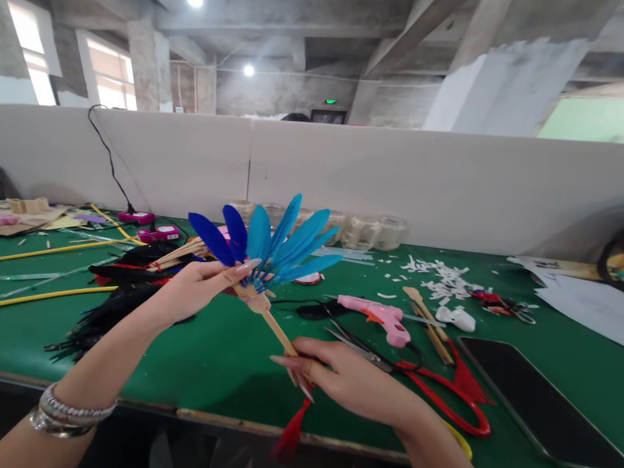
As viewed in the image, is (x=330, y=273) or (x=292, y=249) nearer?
(x=292, y=249)

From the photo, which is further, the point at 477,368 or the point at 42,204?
the point at 42,204

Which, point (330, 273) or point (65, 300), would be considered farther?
point (330, 273)

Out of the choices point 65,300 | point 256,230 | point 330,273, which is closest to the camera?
point 256,230

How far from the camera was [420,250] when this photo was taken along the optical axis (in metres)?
0.81

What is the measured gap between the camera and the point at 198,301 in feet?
0.70

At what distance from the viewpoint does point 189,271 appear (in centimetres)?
22.6

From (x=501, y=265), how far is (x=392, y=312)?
50.7cm

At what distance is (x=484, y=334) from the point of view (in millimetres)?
480

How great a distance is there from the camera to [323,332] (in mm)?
398

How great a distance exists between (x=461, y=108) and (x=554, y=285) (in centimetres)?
183.3

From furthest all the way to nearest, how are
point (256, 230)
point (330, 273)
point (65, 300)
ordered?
point (330, 273)
point (65, 300)
point (256, 230)

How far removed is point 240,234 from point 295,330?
252mm

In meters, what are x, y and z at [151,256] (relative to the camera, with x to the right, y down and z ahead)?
(-0.346, 0.066, 0.479)

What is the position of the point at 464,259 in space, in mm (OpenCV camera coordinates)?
(405, 90, 801)

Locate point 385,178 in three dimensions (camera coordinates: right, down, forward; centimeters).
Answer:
(18.3, -19.3, 70.5)

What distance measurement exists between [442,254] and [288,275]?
676mm

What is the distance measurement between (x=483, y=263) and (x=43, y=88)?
5.79m

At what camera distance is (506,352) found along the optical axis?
0.44 m

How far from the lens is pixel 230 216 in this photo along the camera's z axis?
22.5 cm

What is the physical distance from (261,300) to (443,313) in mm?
382

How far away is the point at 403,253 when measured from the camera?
0.77 meters

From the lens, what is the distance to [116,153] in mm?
614
